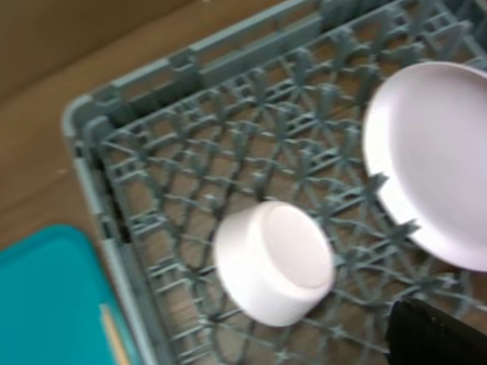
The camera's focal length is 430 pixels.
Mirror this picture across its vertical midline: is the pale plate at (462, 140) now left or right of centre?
Left.

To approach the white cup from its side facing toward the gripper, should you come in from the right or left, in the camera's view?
Left.

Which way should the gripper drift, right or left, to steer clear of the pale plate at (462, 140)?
Left.

